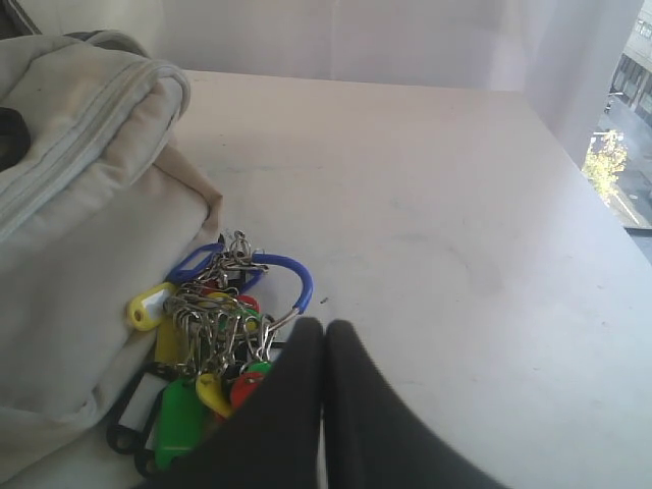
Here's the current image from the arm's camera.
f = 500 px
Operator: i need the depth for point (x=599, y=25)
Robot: Close to 69.5 cm.
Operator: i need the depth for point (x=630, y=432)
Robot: Close to 27.9 cm.
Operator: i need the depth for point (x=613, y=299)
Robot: Close to 36.5 cm.
